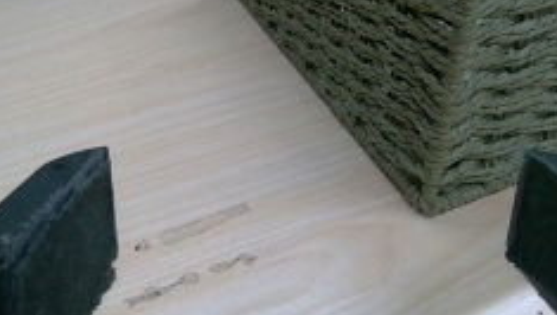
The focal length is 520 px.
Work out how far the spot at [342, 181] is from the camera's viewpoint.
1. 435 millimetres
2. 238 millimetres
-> 2.
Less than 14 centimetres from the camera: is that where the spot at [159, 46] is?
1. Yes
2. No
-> 2.
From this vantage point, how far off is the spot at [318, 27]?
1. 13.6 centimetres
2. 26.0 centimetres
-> 2.
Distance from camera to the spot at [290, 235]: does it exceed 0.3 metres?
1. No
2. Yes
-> 1.
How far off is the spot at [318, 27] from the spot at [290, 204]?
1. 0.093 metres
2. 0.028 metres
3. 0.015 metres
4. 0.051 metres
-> 1.
